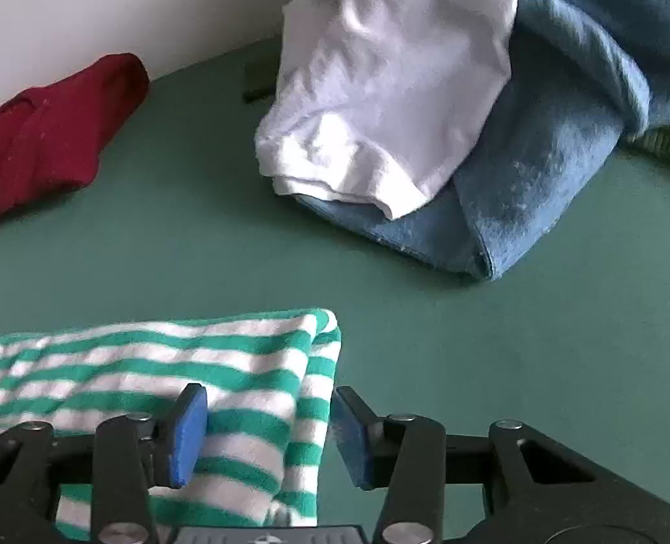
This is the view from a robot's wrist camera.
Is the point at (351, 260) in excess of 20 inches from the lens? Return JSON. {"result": false}
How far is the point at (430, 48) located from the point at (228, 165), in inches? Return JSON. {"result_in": 6.4}
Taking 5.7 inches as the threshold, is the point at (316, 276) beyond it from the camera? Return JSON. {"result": true}
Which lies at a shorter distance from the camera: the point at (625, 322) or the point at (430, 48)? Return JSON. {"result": "point at (625, 322)"}
